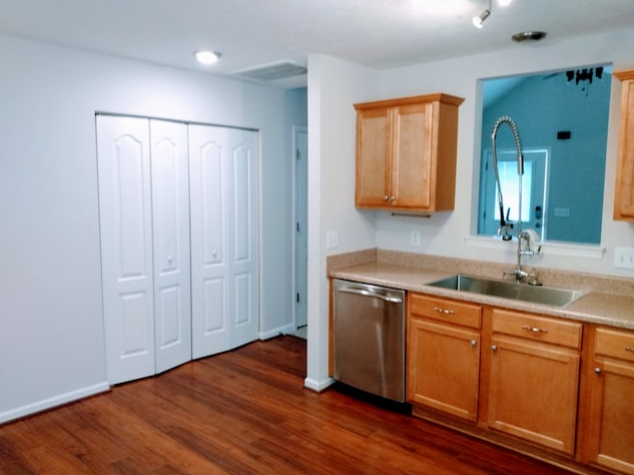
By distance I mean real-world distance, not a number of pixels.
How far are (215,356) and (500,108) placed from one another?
5.45 m

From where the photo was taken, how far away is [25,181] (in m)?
3.07

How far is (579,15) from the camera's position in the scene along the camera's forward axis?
2.50 m

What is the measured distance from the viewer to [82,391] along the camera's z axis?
3426mm

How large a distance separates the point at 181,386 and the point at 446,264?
221 centimetres

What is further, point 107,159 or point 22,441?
point 107,159

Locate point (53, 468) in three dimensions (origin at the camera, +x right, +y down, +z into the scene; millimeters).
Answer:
(-1433, 1256, 2618)

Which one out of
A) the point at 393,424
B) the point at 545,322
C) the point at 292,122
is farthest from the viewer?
the point at 292,122

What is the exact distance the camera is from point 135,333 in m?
3.72

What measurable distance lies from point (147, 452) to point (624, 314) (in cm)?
270

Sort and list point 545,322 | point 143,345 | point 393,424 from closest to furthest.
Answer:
point 545,322, point 393,424, point 143,345

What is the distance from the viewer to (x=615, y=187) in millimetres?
2571

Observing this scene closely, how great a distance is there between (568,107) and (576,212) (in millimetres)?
1405

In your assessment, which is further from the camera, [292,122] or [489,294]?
[292,122]

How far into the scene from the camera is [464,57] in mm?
3404

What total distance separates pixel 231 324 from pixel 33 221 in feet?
6.27

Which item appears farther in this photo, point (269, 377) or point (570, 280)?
point (269, 377)

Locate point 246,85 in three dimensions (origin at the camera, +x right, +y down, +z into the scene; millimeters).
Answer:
(-627, -1357, 4292)

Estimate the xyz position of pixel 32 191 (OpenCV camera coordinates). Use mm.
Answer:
(-1835, -294, 3101)

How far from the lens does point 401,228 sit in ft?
12.7

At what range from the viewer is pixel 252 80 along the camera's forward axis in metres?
4.23

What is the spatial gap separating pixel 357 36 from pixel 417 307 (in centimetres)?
173

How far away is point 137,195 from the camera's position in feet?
11.9
